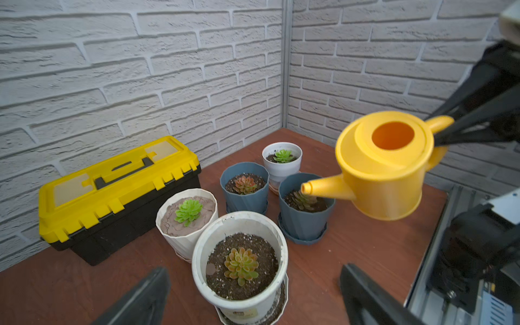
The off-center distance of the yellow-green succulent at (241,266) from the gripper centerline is 1.0 in to the left.
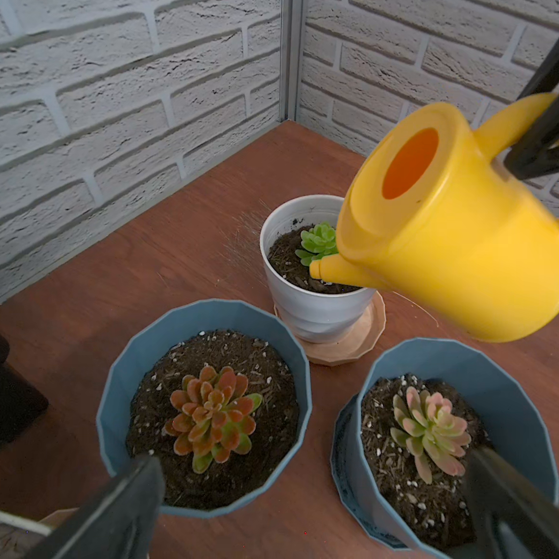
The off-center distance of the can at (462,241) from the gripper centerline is 2.6 in to the right.
